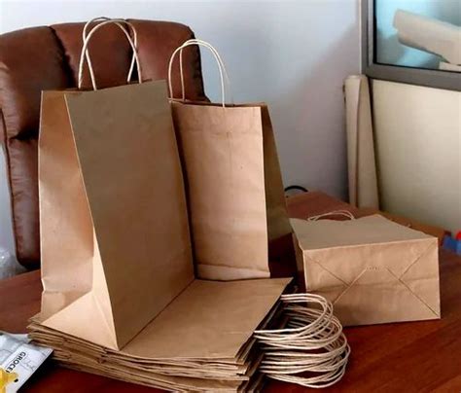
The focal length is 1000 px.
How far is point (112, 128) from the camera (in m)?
1.243
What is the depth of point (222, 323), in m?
1.256
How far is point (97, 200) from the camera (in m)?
1.207
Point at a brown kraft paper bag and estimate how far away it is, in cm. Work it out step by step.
Location: (109, 212)
Endpoints: (103, 22), (109, 346)
Size in pixels = √((109 − 103)² + (346 − 22)²) = 324 px
True size ≈ 40.8 cm
Depth = focal length × true size / size in pixels = 1000 × 40.8 / 324 = 125.9 cm
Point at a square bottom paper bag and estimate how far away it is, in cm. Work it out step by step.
Location: (369, 269)
Endpoints: (295, 242), (439, 293)
Size in pixels = √((439 − 295)² + (293 − 242)²) = 153 px
True size ≈ 20.5 cm
Depth = focal length × true size / size in pixels = 1000 × 20.5 / 153 = 134.0 cm
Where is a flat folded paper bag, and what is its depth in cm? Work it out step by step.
Location: (207, 321)
Endpoints: (46, 325), (289, 280)
Size in pixels = √((289 − 46)² + (325 − 280)²) = 247 px
True size ≈ 31.4 cm
Depth = focal length × true size / size in pixels = 1000 × 31.4 / 247 = 127.1 cm
